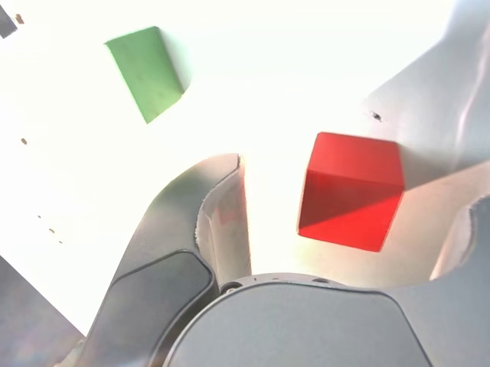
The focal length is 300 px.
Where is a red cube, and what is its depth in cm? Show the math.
Position in the image: (352, 192)
Edges: (305, 181), (399, 200)
Apparent span = √((399 − 305)² + (200 − 181)²) = 96 px
Actual span ≈ 3.6 cm
Distance = focal length × actual span / apparent span = 300 × 3.6 / 96 = 11.2 cm
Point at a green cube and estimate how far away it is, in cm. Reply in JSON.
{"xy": [146, 73], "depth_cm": 14.3}
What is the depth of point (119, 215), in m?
0.261
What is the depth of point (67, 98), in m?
0.202
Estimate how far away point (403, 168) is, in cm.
15.2
